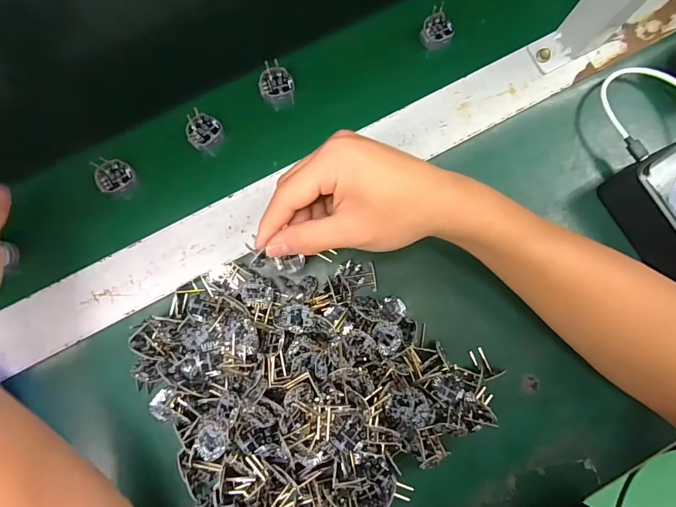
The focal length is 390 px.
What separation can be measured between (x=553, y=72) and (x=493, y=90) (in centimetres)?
5.5

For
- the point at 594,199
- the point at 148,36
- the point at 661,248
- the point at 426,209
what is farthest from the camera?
the point at 148,36

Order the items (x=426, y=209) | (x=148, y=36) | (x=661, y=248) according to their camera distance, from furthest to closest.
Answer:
(x=148, y=36), (x=661, y=248), (x=426, y=209)

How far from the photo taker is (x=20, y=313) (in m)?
0.32

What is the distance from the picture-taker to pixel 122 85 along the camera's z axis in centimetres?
73.3

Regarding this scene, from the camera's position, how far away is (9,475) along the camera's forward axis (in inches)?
8.37

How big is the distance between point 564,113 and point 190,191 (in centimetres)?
33.1

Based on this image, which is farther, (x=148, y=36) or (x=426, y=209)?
(x=148, y=36)

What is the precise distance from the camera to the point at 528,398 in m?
0.31

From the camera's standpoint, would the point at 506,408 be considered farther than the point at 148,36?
No

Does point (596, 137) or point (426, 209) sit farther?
point (596, 137)

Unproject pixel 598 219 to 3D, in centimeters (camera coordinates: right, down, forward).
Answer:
(22.5, -2.8, 32.9)

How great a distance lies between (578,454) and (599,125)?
0.27m

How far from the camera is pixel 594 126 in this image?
0.33 metres

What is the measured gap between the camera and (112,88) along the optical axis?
723 millimetres

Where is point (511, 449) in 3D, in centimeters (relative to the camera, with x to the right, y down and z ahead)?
(13.8, 15.6, 30.1)

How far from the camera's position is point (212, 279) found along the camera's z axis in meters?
0.32

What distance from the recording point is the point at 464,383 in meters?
0.30

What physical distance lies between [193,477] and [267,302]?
13.9cm

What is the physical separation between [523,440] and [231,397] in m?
0.23

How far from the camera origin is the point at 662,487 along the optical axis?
0.42m

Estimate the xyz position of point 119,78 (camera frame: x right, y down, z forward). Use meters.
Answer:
(-0.387, -0.310, 0.725)

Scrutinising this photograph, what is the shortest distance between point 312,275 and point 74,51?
2.794 feet
